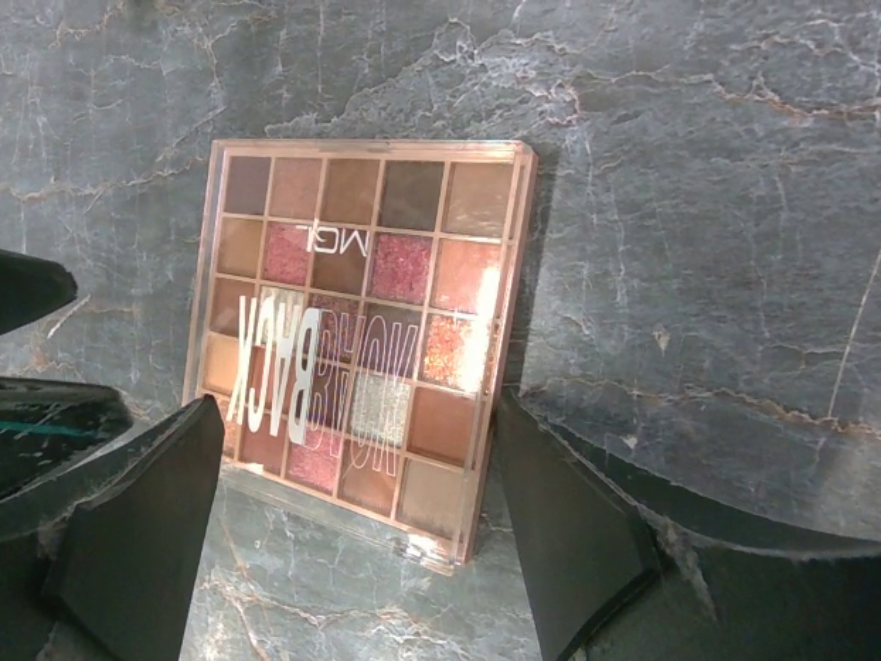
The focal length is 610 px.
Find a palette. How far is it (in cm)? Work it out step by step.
Location: (366, 232)
Opposite edges: (326, 499), (376, 141)
Size in the image = sqrt((376 - 326)**2 + (499 - 141)**2) = 361 px
Actual size ~ 10.3 cm
Distance = focal length * actual size / size in the image = 610 * 10.3 / 361 = 17.4 cm
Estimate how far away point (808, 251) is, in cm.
12.1
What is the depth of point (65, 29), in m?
0.251
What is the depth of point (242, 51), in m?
0.199
